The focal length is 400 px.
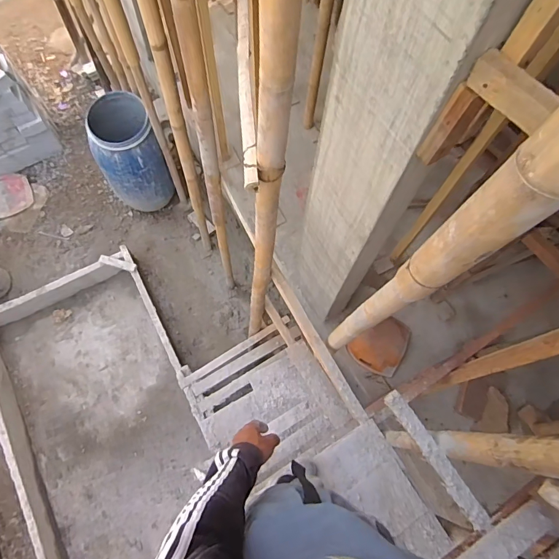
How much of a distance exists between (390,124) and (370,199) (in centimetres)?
34.0

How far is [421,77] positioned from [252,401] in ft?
6.595

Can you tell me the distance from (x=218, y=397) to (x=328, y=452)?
1.254 m

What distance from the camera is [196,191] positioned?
8.833 ft

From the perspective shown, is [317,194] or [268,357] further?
[268,357]

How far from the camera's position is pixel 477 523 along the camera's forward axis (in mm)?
950

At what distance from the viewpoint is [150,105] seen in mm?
2578

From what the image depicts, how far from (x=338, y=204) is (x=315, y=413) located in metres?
1.007

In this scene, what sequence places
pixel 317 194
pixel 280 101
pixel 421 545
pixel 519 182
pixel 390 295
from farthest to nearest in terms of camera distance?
1. pixel 317 194
2. pixel 421 545
3. pixel 390 295
4. pixel 280 101
5. pixel 519 182

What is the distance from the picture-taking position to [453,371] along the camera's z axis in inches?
61.74

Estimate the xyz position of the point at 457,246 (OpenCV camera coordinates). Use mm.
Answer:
(258, -49, 585)

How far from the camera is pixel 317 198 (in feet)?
6.025

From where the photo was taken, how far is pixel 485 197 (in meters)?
0.498

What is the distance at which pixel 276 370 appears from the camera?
2511 millimetres

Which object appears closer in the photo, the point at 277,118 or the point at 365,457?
the point at 277,118

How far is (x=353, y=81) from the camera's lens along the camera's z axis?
1187mm

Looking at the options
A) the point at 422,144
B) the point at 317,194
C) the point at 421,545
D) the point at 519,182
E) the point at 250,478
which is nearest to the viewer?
the point at 519,182

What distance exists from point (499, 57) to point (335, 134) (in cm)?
66.1

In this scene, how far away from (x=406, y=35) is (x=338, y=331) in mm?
928

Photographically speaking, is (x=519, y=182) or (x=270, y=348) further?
(x=270, y=348)

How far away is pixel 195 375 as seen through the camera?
2.535 metres

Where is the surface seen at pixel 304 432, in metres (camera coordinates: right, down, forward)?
(0.119, 0.730, 1.921)

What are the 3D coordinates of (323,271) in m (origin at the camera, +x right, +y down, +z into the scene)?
(0.247, -0.043, 2.271)
